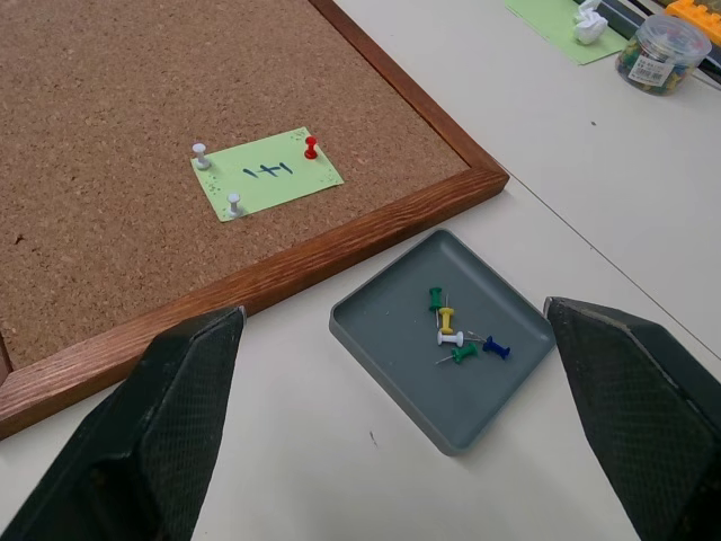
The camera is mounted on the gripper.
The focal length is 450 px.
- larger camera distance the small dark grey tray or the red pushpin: The red pushpin.
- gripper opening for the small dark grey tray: 89 mm.
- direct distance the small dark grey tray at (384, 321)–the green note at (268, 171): 108 mm.
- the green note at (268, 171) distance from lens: 253 mm.
